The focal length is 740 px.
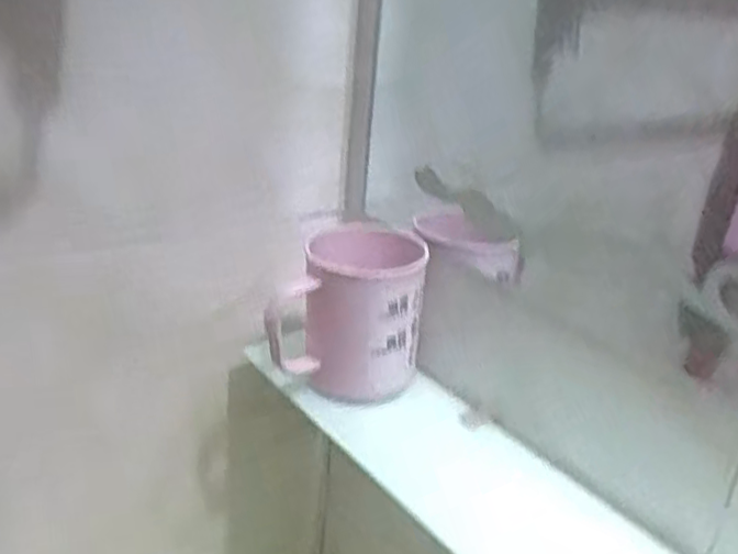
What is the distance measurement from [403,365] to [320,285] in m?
0.085

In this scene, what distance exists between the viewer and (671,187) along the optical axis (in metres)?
0.965

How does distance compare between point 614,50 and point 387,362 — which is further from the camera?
point 614,50

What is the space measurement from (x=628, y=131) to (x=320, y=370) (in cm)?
55.8

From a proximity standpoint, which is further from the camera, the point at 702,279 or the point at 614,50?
the point at 702,279

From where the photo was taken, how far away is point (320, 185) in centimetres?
55.9

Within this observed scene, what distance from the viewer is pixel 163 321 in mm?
548

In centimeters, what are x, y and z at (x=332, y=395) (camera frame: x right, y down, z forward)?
(-2.6, 8.2, 51.7)

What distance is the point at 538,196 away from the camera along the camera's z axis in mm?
849

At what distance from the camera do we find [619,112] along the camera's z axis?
2.821ft

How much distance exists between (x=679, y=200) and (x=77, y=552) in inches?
32.38

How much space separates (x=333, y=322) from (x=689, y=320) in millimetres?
729

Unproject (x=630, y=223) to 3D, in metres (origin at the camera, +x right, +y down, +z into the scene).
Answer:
(0.342, -0.070, 0.967)

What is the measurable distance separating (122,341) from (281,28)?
0.282 meters

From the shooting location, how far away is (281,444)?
2.043ft

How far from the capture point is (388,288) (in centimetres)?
47.7

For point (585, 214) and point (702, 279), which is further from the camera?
point (702, 279)

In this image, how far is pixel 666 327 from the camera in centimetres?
105.4

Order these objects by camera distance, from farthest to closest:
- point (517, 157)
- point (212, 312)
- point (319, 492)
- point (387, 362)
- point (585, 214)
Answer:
point (585, 214)
point (517, 157)
point (319, 492)
point (212, 312)
point (387, 362)

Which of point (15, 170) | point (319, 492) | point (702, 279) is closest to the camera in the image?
point (15, 170)

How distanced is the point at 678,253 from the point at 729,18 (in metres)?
0.311

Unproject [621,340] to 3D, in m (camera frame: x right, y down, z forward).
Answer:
(0.357, 0.089, 1.049)

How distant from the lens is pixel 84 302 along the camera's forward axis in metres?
0.512
